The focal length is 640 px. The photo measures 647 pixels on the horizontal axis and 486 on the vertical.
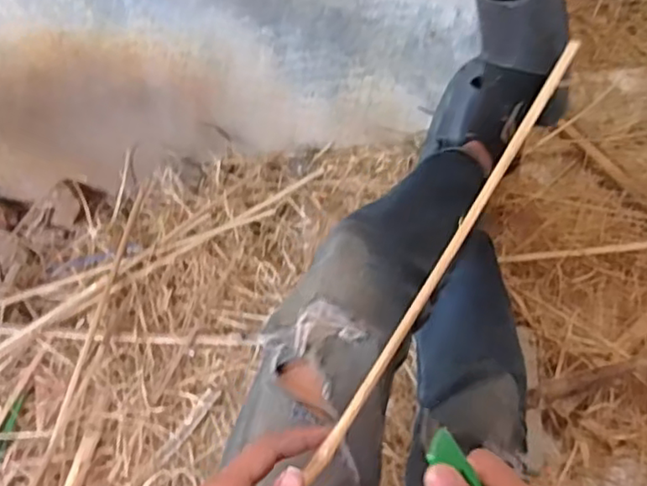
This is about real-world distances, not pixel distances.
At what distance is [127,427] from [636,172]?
0.958 m

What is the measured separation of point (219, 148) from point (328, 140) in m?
0.192

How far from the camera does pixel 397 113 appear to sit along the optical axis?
108.4 cm

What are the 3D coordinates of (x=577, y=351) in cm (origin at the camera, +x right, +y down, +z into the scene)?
(35.9, 15.3, 89.4)

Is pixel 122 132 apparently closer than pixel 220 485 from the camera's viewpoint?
No

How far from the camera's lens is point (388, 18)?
0.927 meters

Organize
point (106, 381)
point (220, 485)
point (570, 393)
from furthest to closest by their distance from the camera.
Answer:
point (106, 381)
point (570, 393)
point (220, 485)

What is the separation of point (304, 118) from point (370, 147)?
13.9 centimetres

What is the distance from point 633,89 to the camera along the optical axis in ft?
4.252

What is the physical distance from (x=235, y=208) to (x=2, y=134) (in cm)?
39.4

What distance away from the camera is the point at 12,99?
98.6cm

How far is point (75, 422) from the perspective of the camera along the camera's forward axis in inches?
35.95

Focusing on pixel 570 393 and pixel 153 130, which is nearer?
pixel 570 393

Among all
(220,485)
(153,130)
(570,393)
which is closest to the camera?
(220,485)

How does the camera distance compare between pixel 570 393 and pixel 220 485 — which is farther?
pixel 570 393

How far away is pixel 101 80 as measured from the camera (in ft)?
3.176

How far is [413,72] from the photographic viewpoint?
101.6 centimetres

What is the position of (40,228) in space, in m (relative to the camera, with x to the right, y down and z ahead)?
(-0.496, -0.025, 1.123)

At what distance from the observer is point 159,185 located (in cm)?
109.2

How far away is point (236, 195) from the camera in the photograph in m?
1.096

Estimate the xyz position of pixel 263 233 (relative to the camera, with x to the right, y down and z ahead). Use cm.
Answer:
(-10.2, -1.6, 109.1)

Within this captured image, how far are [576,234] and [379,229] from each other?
0.583 meters

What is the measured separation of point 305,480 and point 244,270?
69.3 cm
